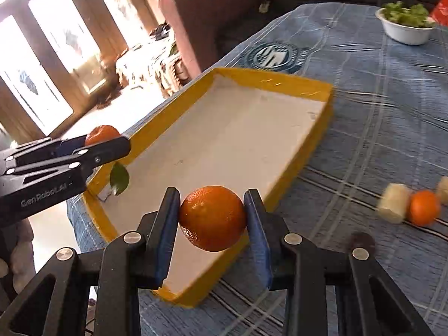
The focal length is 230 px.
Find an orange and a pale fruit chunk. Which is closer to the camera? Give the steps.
Orange: pixel (212, 213), depth ≈ 10.5 cm
Pale fruit chunk: pixel (393, 204), depth ≈ 15.2 cm
Compare the depths: 10.5 < 15.2
Closer: orange
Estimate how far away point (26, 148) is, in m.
0.163
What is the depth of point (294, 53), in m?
0.428
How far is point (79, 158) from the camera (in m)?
0.145
